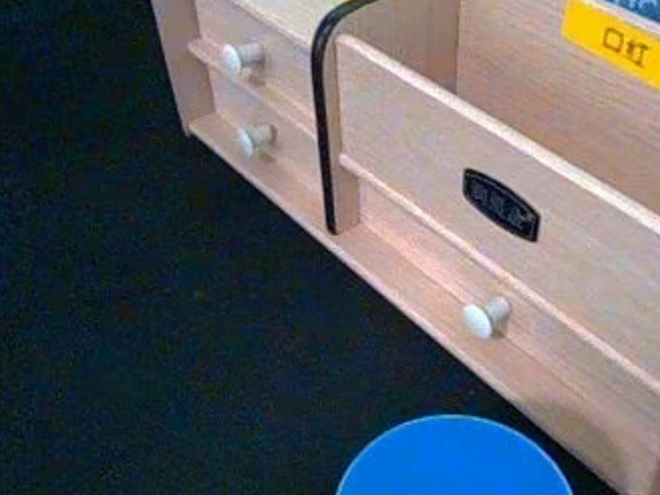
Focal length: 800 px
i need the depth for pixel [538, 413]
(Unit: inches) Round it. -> 10 inches.
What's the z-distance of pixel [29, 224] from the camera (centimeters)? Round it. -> 34 centimeters.
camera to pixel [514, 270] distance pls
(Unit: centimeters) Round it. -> 23 centimeters.
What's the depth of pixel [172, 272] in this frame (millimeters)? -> 315 millimeters.
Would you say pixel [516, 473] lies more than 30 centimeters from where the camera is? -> No.
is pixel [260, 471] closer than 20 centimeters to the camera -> No.
